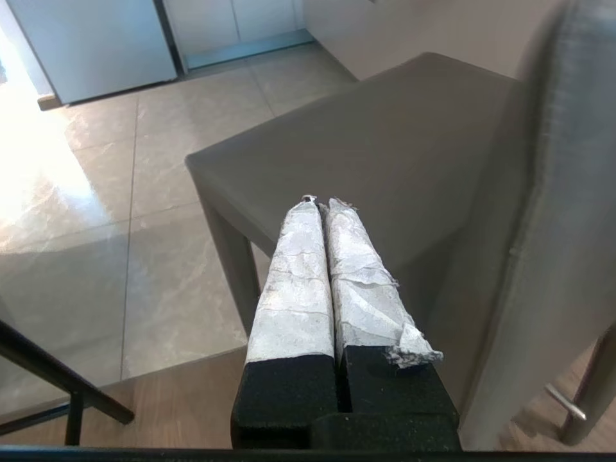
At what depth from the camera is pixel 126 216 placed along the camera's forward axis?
1428 mm

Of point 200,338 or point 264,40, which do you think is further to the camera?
point 264,40

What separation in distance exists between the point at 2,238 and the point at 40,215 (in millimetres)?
147

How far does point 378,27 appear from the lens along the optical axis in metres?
1.48

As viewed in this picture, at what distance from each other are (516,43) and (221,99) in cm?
149.7

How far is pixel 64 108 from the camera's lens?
217.7 centimetres

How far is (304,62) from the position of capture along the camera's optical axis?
7.508ft

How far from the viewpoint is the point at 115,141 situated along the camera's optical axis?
1850mm

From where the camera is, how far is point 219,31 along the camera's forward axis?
90.45 inches

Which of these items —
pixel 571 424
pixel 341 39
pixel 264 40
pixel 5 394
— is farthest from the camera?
pixel 264 40

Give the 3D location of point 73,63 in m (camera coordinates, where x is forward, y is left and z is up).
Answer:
(2.087, 1.222, 0.871)

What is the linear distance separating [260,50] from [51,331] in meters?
1.96

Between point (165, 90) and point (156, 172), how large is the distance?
813mm

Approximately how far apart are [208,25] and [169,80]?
370 millimetres

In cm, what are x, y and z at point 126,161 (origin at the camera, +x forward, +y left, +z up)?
(170.5, 76.4, 29.3)

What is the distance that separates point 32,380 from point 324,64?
1.95 m

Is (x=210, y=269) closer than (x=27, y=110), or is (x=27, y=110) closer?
(x=210, y=269)

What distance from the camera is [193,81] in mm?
2287

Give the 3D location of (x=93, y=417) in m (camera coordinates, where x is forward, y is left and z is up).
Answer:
(0.893, 0.482, -0.419)

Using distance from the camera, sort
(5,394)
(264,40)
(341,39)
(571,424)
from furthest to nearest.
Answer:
(264,40) → (341,39) → (5,394) → (571,424)

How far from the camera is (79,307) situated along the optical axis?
3.709ft

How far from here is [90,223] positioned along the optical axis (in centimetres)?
141.2
